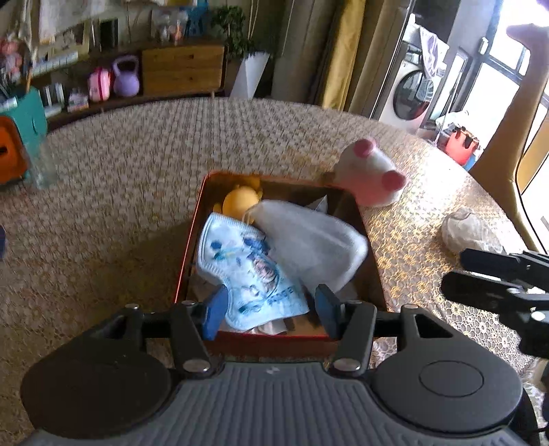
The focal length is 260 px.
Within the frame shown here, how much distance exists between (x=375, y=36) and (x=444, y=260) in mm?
1525

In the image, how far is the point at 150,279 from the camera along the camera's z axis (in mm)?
250

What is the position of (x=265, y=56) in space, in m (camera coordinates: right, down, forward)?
(-0.045, -1.139, 1.429)

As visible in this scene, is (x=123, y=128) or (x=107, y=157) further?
(x=123, y=128)

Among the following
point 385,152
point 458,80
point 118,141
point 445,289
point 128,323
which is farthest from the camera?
point 458,80

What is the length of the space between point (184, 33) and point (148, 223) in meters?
1.59

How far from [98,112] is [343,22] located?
1620mm

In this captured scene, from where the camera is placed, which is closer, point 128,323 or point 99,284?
point 128,323

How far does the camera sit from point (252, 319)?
0.612 ft

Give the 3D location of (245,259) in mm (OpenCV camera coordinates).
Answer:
(-22, 27, 217)

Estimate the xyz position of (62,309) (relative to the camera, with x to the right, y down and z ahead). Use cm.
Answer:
(-22.6, 8.7, 19.9)

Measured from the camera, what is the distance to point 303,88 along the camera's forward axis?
5.227 feet

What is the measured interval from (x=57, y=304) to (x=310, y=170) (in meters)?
0.42

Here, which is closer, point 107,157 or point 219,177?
point 219,177

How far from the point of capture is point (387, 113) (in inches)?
66.06

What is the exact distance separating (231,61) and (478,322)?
1708 millimetres

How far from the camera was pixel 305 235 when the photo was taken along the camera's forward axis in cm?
24.5

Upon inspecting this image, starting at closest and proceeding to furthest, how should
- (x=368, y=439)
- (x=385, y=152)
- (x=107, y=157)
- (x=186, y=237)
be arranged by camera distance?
1. (x=368, y=439)
2. (x=186, y=237)
3. (x=107, y=157)
4. (x=385, y=152)

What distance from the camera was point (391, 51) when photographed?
1.20 m

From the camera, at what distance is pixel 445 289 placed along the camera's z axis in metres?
0.12

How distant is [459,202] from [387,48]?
1328 millimetres

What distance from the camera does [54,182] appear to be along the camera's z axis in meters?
0.31

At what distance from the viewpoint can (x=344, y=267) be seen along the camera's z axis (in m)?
0.23
